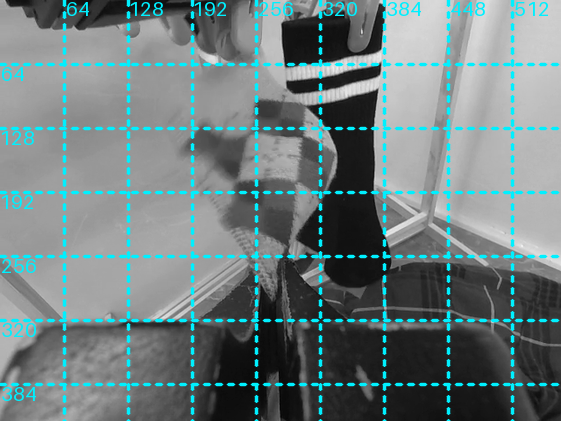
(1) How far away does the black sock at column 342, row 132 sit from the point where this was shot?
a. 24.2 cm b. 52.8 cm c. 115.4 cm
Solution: a
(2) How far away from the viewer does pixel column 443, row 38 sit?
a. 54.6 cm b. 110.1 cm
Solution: a
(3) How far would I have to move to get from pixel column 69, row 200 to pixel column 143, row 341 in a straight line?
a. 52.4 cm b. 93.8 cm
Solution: a
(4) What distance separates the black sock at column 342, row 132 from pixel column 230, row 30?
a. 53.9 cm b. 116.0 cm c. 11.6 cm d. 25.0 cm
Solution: c
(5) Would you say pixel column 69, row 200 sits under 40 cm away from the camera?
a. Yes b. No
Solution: b
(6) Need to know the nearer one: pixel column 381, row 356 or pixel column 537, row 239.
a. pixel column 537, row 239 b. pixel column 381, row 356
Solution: b
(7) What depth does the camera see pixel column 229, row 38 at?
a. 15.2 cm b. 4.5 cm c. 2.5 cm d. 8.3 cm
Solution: a
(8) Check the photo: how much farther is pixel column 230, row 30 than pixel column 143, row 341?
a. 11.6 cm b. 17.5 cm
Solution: a
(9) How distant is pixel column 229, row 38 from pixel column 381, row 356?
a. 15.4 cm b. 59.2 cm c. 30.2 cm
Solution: a
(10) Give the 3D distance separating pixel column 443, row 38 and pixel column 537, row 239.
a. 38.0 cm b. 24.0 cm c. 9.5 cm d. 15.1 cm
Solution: a
